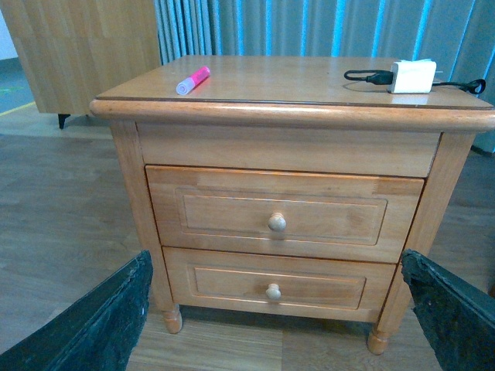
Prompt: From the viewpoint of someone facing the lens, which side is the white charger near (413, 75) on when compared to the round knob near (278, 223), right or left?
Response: left

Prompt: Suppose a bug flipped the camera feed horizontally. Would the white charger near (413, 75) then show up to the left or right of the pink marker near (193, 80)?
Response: left

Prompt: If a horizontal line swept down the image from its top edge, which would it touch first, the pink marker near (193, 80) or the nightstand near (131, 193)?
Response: the pink marker

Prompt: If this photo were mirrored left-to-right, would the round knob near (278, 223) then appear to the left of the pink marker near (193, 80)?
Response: yes

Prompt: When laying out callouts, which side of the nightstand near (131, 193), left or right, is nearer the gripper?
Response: right

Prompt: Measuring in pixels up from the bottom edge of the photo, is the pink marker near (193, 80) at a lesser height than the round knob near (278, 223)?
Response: no

